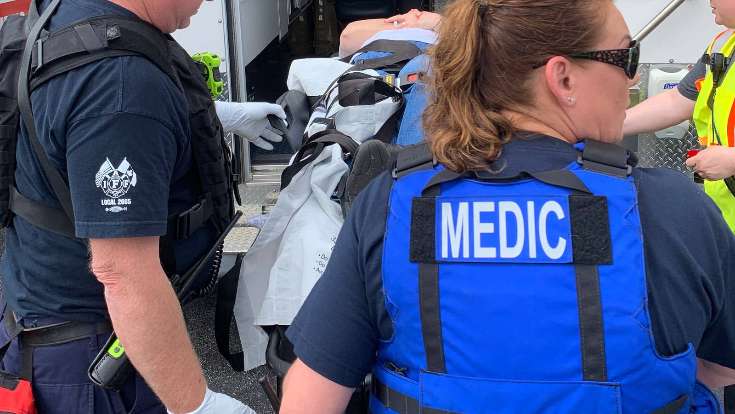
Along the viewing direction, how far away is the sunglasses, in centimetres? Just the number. 137
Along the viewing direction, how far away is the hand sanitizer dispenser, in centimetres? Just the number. 292
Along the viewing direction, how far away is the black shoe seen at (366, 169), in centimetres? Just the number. 194
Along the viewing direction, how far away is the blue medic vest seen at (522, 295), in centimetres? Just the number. 129
